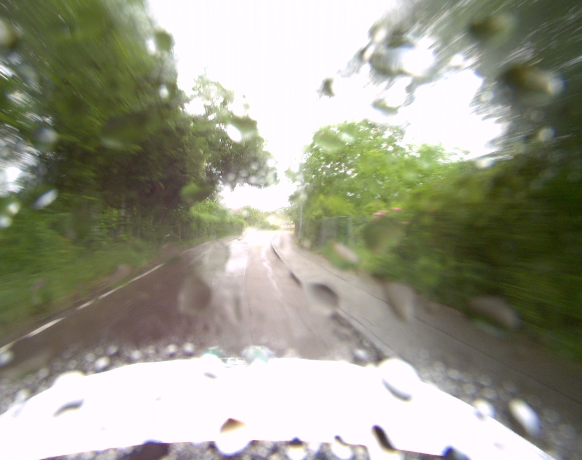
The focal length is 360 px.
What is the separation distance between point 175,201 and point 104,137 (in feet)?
36.1

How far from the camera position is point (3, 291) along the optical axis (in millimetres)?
4613

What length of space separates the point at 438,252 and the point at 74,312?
6.07m

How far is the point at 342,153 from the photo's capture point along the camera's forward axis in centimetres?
3060

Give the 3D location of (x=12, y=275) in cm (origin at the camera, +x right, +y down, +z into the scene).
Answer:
(-478, 77, 547)

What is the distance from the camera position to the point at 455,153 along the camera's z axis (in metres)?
3.87

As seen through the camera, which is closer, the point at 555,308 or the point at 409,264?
the point at 555,308

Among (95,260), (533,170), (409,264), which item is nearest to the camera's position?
(533,170)

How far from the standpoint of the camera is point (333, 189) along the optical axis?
91.0 ft

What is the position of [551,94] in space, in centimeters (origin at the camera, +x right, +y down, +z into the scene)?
(252, -134, 403)

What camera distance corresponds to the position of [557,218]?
4.22 m

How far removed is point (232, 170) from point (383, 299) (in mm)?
13067

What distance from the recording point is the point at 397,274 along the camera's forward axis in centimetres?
826

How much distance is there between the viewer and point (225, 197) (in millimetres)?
41871

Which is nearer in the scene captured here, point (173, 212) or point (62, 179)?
point (62, 179)

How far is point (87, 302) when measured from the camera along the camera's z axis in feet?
22.9

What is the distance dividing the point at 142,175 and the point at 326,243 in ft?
29.6

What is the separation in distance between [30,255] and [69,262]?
1.14 m

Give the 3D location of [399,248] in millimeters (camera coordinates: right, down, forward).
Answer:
(2438, 411, 9048)

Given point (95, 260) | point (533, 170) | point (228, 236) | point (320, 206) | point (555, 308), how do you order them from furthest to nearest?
point (228, 236), point (320, 206), point (95, 260), point (533, 170), point (555, 308)

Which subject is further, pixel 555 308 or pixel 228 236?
pixel 228 236

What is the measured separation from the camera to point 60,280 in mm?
5188

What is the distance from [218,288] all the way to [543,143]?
246 inches
